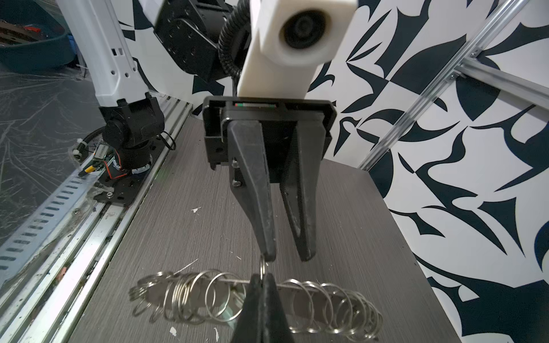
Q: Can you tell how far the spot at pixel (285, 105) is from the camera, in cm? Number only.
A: 14.5
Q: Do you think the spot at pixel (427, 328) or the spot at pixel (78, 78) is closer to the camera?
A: spot at pixel (427, 328)
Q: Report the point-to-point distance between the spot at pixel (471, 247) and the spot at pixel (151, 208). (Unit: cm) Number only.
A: 73.5
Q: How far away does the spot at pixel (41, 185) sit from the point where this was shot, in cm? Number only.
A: 33.0
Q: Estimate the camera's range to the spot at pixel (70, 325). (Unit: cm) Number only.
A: 23.9
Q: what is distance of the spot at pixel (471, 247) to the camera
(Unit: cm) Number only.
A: 46.5
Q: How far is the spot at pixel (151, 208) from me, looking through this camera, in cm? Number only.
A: 37.4
